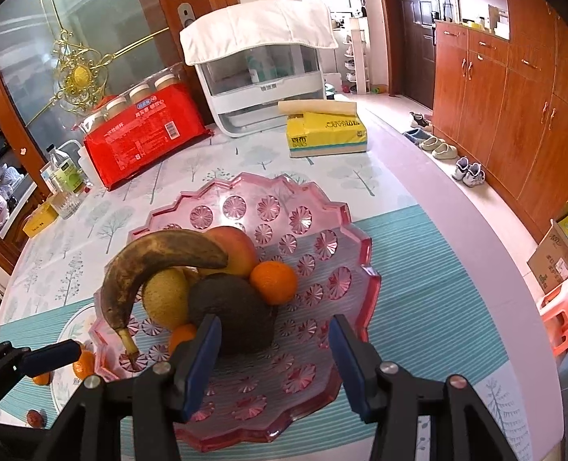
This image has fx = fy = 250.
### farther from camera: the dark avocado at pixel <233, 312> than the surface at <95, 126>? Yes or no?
No

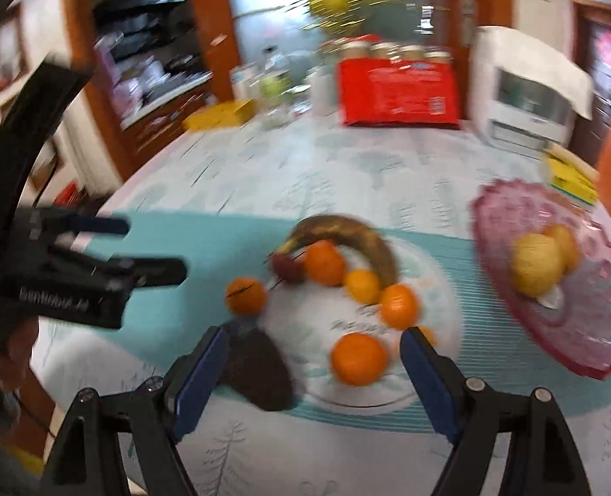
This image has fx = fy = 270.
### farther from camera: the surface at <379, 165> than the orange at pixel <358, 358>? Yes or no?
Yes

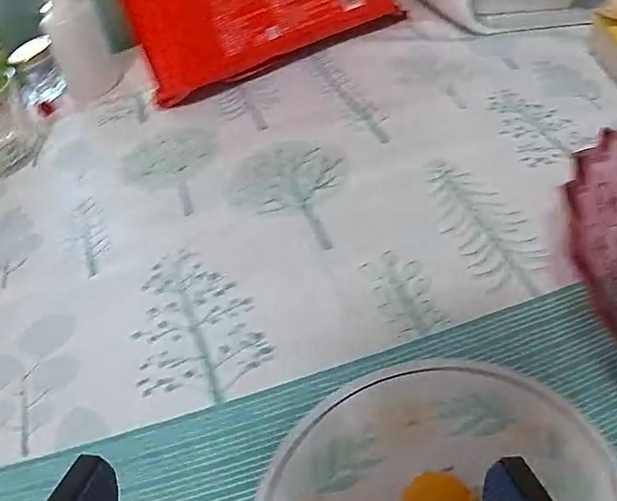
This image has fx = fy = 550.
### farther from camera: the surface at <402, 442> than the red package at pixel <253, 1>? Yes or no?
No

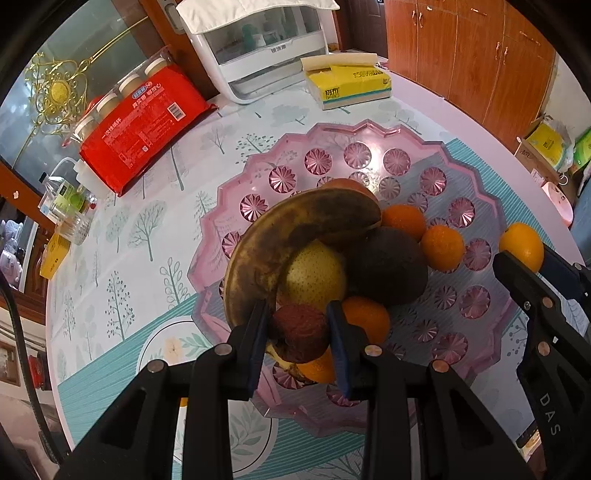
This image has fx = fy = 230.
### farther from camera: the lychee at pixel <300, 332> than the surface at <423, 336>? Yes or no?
No

